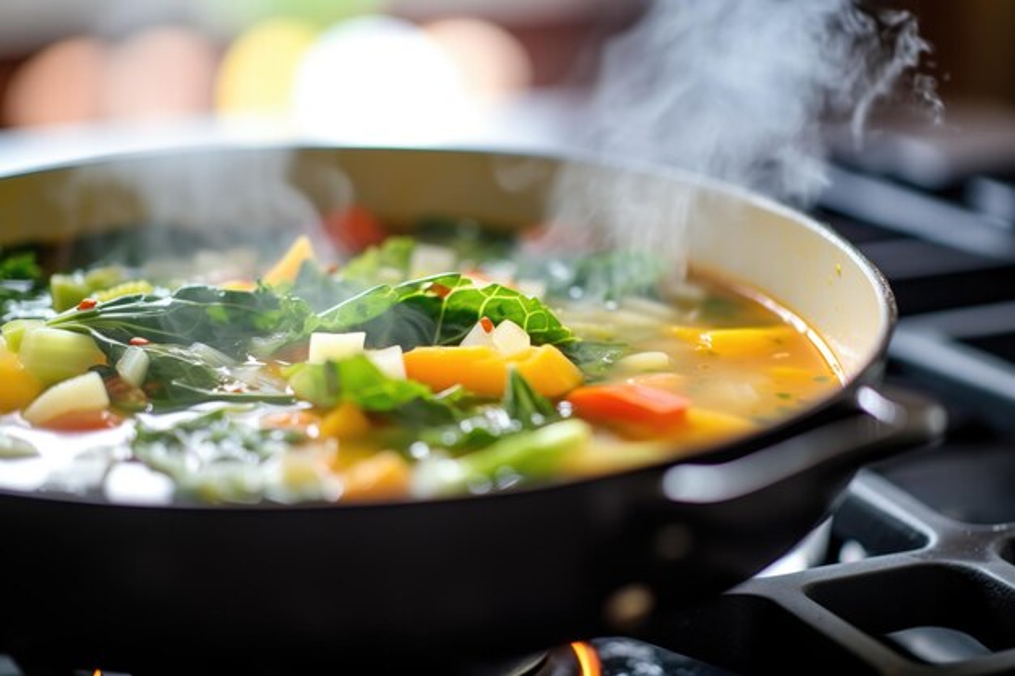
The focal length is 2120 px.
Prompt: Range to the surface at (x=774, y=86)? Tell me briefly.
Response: The surface at (x=774, y=86) sits 30 inches from the camera.

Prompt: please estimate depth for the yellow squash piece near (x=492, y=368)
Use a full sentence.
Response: Along the camera's viewing axis, the yellow squash piece near (x=492, y=368) is 22 inches out.

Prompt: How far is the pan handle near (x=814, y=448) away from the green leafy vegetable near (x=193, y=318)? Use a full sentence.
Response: The straight-line distance between the pan handle near (x=814, y=448) and the green leafy vegetable near (x=193, y=318) is 8 inches.

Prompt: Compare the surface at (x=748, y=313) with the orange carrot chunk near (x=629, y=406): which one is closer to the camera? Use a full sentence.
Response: Weighing the surface at (x=748, y=313) against the orange carrot chunk near (x=629, y=406) for camera distance, the nearer is the orange carrot chunk near (x=629, y=406).

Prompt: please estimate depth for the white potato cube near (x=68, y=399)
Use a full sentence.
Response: Measured from the camera, the white potato cube near (x=68, y=399) is 22 inches away.

